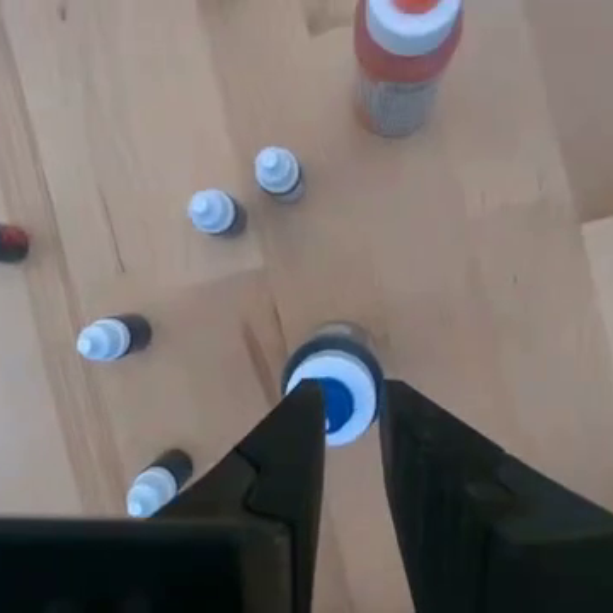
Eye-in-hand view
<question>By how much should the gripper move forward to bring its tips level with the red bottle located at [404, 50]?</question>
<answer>Approx. 84 mm.</answer>
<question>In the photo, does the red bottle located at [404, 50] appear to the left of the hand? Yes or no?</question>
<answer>No.</answer>
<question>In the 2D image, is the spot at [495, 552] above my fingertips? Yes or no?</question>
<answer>No.</answer>
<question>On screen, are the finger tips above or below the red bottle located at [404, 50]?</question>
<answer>Below.</answer>
